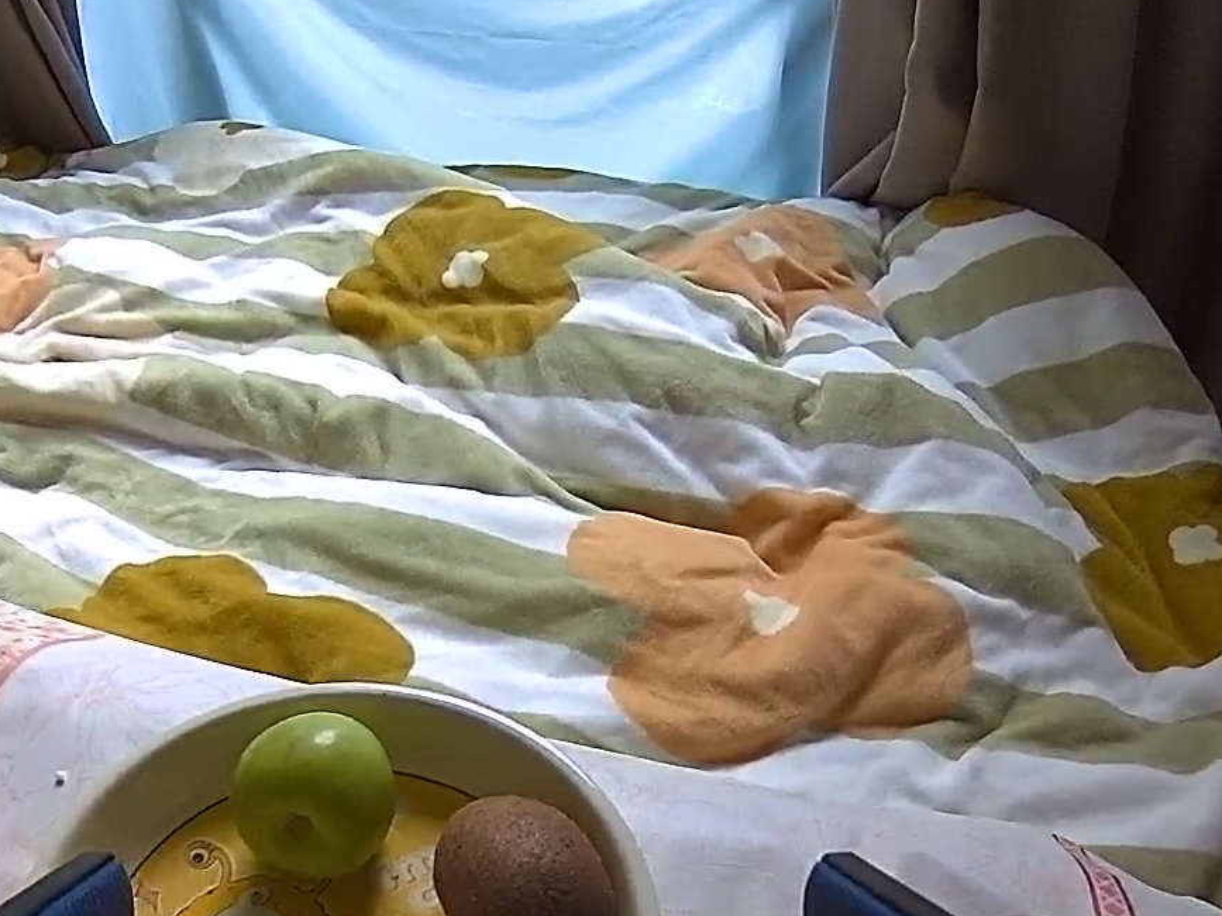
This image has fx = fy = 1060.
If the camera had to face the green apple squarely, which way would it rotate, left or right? Left.
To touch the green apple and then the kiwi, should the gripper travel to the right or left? Right.
